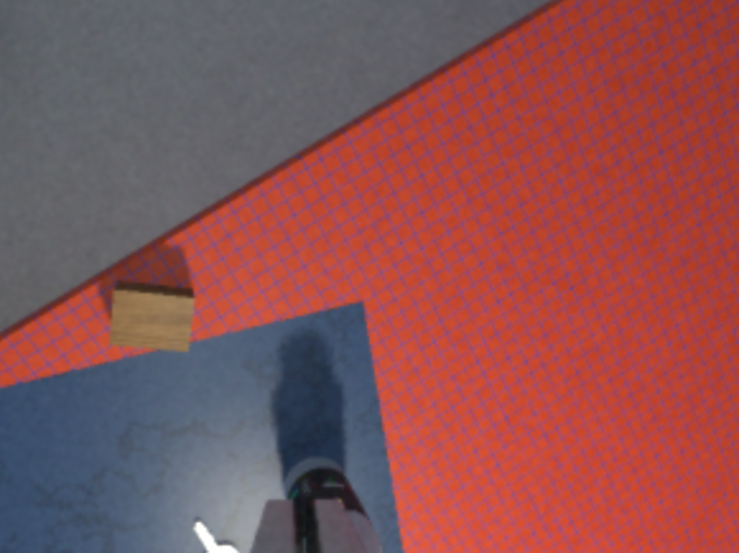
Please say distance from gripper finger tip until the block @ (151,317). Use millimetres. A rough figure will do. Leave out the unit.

222

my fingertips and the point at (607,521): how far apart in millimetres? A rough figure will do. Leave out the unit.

437

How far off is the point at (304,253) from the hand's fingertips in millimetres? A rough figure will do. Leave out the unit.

251

